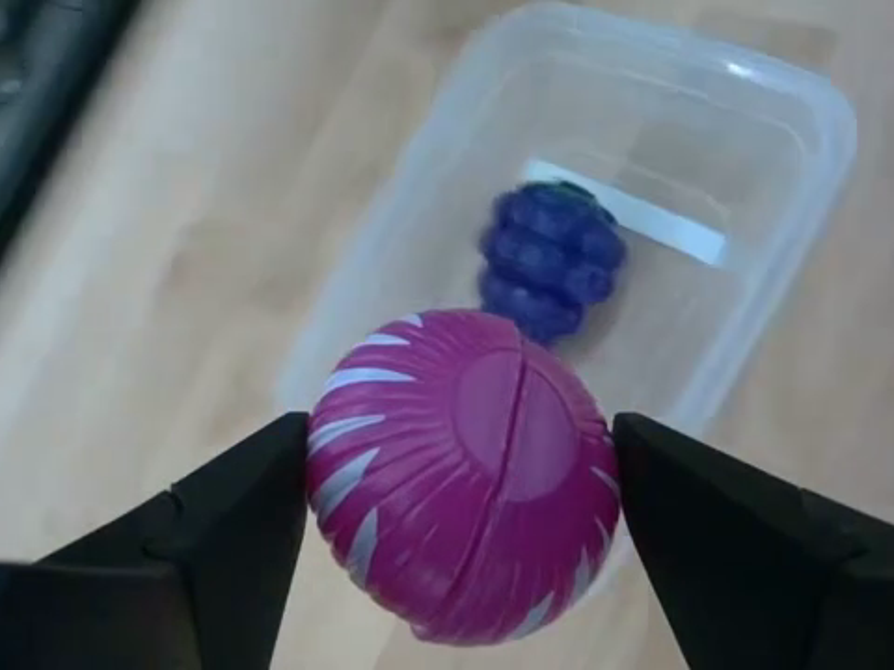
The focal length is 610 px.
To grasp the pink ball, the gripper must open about 53 mm.
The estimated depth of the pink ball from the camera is 86 mm.
